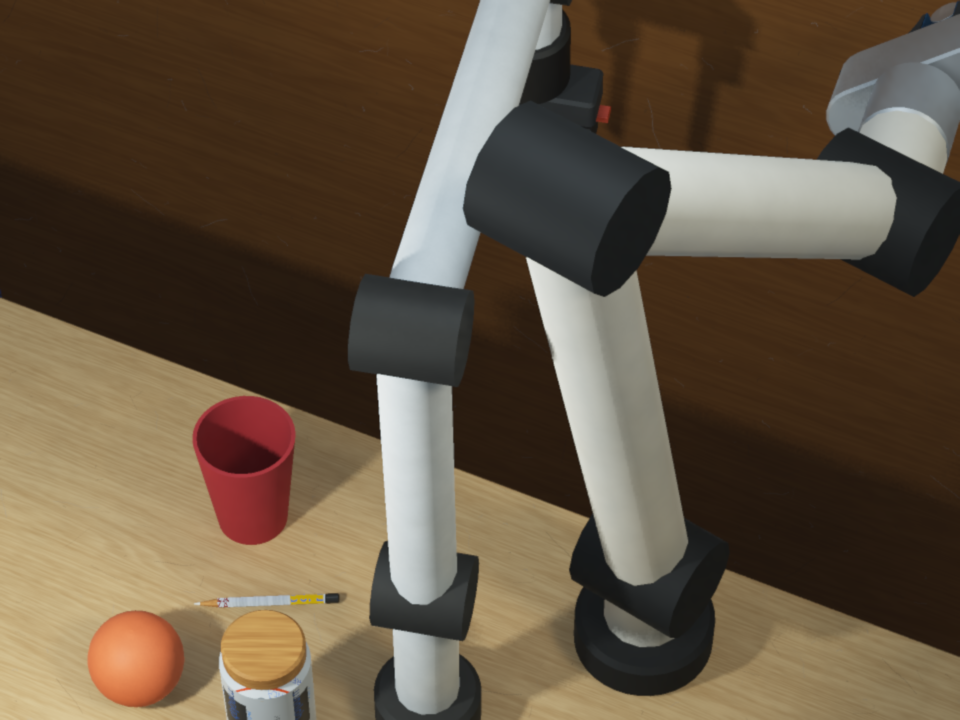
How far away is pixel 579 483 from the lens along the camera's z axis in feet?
8.308

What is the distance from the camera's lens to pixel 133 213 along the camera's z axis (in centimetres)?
252.9

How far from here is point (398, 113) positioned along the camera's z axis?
2256 mm

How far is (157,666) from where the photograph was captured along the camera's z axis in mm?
1860

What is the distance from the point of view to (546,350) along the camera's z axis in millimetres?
2405

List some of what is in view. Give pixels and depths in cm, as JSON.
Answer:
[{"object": "jar", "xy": [266, 669], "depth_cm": 178.7}, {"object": "coin", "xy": [943, 13], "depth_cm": 183.7}]

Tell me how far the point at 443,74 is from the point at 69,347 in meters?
0.374

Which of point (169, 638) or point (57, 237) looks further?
point (57, 237)

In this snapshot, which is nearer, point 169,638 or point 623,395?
point 623,395

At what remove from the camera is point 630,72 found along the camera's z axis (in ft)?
6.885

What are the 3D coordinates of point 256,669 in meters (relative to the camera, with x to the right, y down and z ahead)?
(-0.147, 0.203, 1.787)

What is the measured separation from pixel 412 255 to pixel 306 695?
39.1cm

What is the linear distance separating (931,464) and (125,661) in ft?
2.510

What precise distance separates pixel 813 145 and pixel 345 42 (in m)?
0.405

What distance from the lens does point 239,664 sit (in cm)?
178.9

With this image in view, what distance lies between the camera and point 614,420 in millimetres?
1602

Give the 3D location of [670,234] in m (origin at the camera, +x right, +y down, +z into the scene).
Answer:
(0.102, -0.067, 1.463)
